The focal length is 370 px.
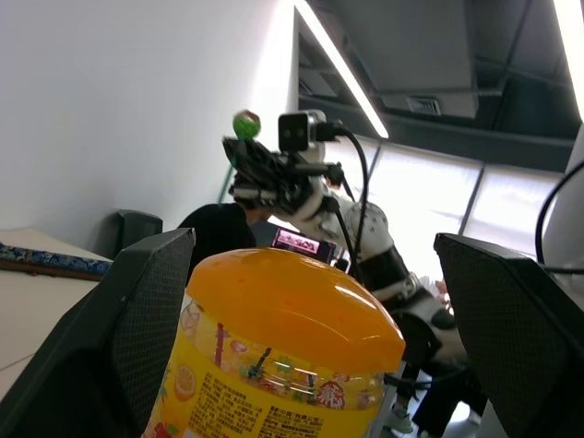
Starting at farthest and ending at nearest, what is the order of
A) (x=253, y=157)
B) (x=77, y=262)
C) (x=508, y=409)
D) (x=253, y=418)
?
(x=77, y=262), (x=253, y=157), (x=253, y=418), (x=508, y=409)

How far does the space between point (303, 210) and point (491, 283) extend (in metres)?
0.32

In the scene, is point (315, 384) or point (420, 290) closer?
point (315, 384)

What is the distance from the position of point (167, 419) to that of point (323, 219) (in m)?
0.27

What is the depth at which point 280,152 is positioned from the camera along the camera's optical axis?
1.242 feet

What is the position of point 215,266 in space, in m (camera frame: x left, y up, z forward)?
(0.043, -0.027, 0.206)

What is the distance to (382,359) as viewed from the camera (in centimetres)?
19.4

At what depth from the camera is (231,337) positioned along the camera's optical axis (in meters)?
0.18

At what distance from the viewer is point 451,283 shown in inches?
3.65

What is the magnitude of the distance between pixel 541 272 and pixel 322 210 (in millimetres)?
341

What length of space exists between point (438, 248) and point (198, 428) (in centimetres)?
14.8

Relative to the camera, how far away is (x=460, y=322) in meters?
0.09

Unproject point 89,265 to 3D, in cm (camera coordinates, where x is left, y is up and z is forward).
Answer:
(42.3, -9.6, 75.2)

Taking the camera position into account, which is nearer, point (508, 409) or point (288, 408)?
point (508, 409)

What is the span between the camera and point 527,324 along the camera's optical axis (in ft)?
0.21

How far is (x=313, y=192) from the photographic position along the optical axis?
39.1cm

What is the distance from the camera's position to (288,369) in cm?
17.5

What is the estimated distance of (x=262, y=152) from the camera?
13.23 inches

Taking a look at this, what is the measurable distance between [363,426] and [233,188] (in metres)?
0.25

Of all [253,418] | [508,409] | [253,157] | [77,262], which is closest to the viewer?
[508,409]

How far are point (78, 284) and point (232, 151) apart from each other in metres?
0.56

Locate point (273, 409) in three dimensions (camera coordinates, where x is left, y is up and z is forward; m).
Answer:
(0.009, -0.091, 0.172)

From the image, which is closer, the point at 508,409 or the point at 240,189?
the point at 508,409
